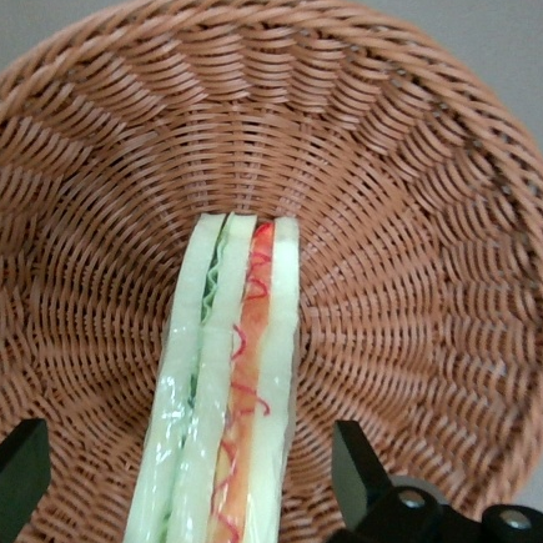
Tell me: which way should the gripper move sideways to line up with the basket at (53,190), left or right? Left
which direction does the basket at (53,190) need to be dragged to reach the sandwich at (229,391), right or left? Right
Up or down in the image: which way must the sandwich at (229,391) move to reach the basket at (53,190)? Up
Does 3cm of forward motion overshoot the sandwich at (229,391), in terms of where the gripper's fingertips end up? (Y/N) Y
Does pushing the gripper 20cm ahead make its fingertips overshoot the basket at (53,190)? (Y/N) Y
